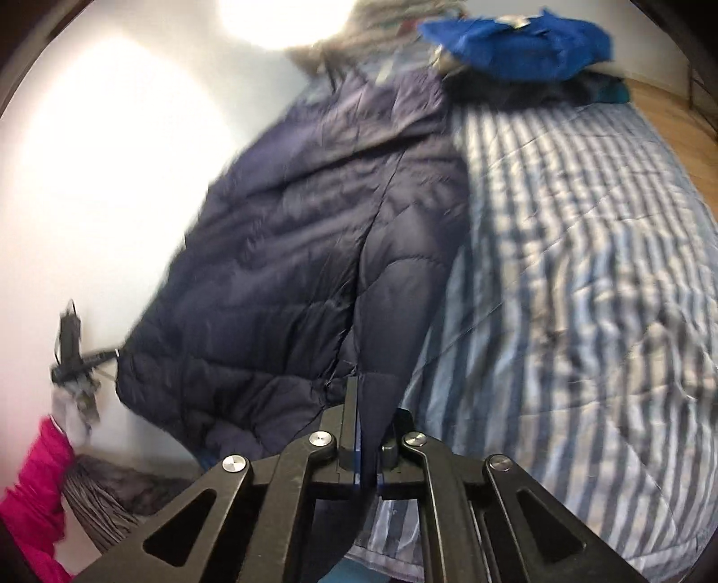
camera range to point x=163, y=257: 19.3 in
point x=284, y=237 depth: 11.4 in
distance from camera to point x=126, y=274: 16.3 in
